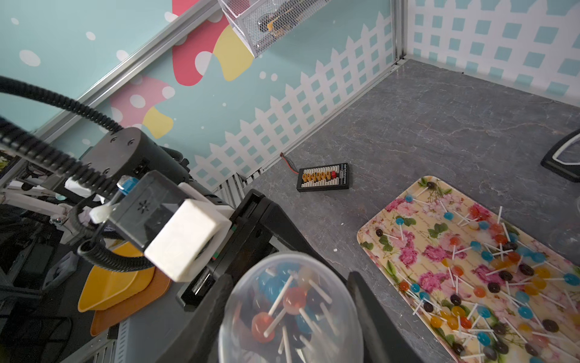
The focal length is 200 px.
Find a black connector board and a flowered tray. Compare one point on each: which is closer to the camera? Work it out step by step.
Black connector board: pixel (329, 177), depth ≈ 55.1 cm
Flowered tray: pixel (411, 259), depth ≈ 38.8 cm
Compare the depths: 38.8 < 55.1
Closer to the camera: flowered tray
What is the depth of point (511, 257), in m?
0.328
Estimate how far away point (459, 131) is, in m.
0.484
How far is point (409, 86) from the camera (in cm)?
62.6
